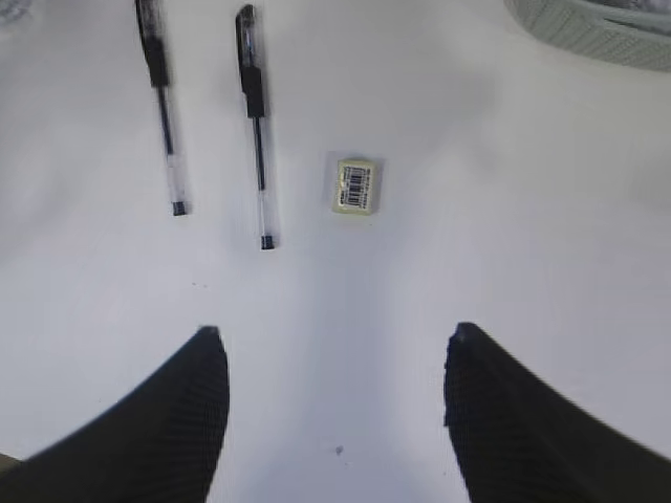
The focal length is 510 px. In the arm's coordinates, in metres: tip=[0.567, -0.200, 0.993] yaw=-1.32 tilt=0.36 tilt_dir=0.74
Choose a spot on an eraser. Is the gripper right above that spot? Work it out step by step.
Eraser: at (355, 186)
Where the gripper would land: (382, 238)
Offset right in the image ≈ -0.016 m
Offset up in the image ≈ 0.032 m
Image right, in the arm's axes = (cos(yaw), sin(yaw)) = (cos(-1.32), sin(-1.32)) = (0.248, -0.969)
Image up, in the arm's axes = (-sin(yaw), cos(yaw)) = (0.969, 0.248)
Move = offset right * image right + offset up * image up = -0.016 * (0.248, -0.969) + 0.032 * (0.969, 0.248) = (0.027, 0.023) m
Target = tip + move = (0.567, -0.200) + (0.027, 0.023) = (0.594, -0.177) m
Length of the move = sqrt(0.027^2 + 0.023^2) = 0.035 m
Lined up (within 0.02 m)? 0.035 >= 0.02, so no
